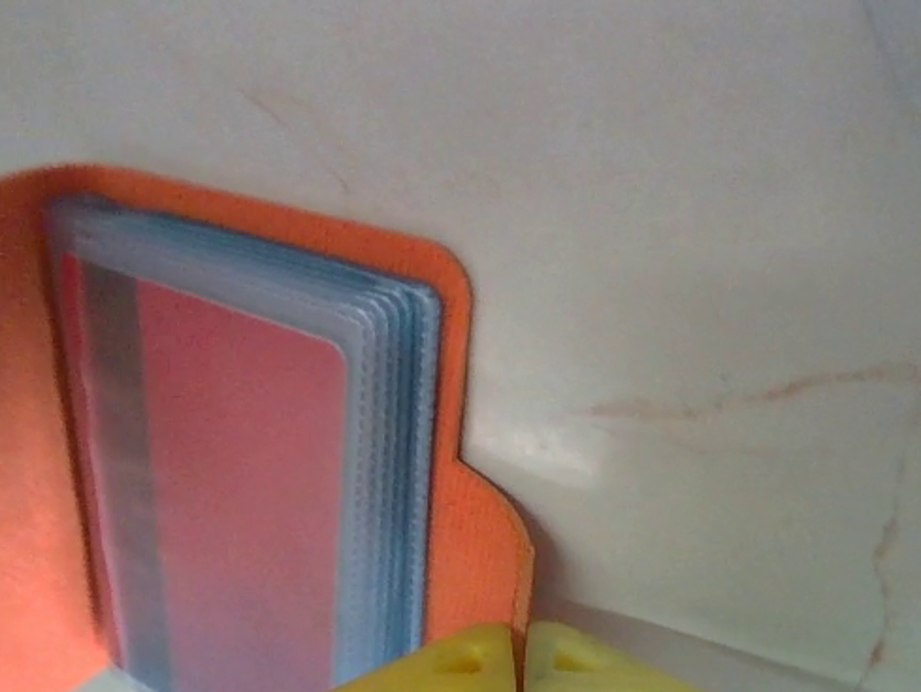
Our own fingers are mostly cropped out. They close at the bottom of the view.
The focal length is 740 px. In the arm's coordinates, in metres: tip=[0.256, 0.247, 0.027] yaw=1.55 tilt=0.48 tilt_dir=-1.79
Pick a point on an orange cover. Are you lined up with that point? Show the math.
Orange cover: at (4, 636)
Where the gripper would land: (567, 596)
Error right in the image ≈ -0.102 m
Error up in the image ≈ -0.027 m
Image right, in the arm's axes = (cos(yaw), sin(yaw)) = (cos(1.55), sin(1.55)) = (0.021, 1.000)
Image up, in the arm's axes = (-sin(yaw), cos(yaw)) = (-1.000, 0.021)
Move = error right × image right + error up × image up = -0.102 × (0.021, 1.000) + (-0.027) × (-1.000, 0.021) = (0.025, -0.103) m
Goal = tip + move = (0.256, 0.247) + (0.025, -0.103) = (0.281, 0.144) m
Distance to move = √(0.025² + (-0.103)²) = 0.106 m
Lined up (within 0.02 m)? 0.106 ≥ 0.02, so no
